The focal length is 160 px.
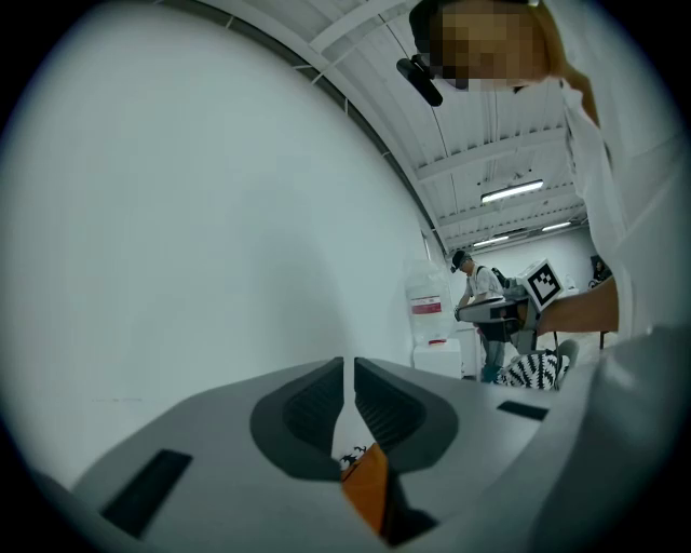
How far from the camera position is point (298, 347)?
1.251 ft

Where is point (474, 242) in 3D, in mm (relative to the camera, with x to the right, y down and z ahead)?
(4196, -1112, 4428)

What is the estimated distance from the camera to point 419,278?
3.268 feet

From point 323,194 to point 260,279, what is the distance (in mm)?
421

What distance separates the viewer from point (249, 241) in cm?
33.9

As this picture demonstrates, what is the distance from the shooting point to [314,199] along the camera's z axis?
54.7cm

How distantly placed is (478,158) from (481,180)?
84.0cm

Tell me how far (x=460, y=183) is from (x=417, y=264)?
2.27 meters

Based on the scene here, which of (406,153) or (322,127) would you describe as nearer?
(322,127)

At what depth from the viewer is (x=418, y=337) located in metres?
0.98

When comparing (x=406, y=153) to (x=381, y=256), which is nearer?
(x=381, y=256)

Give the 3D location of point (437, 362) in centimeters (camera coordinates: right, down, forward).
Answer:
(54.6, 50.6, 82.1)

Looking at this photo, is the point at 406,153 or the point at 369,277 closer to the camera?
the point at 369,277

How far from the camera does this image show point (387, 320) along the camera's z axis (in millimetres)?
779

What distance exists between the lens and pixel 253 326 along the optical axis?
308 mm

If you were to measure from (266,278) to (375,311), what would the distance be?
49.6cm

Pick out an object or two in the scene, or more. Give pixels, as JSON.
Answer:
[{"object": "person", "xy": [482, 286]}]

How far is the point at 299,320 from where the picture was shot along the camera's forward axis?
0.40m
